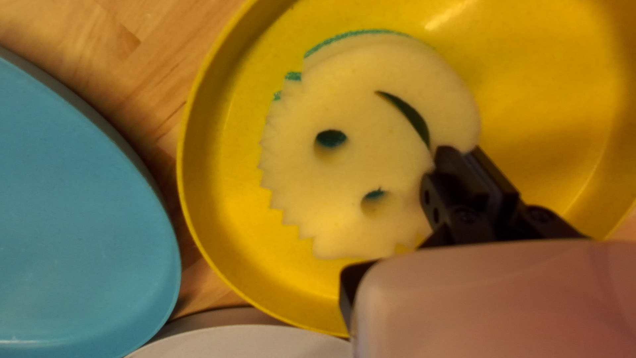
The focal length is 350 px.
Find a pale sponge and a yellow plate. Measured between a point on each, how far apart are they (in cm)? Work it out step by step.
Pale sponge: pixel (345, 154), depth ≈ 15.1 cm
Yellow plate: pixel (540, 54), depth ≈ 17.0 cm
Difference in the image plane ≈ 10.8 cm
Depth difference = 17.0 - 15.1 = 1.9 cm
Straight-line distance = √(difference in the image plane² + depth difference²) = √(10.8² + 1.9²) = 11.0 cm
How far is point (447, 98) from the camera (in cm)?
13.7
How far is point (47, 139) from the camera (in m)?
0.178
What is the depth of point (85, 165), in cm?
18.7
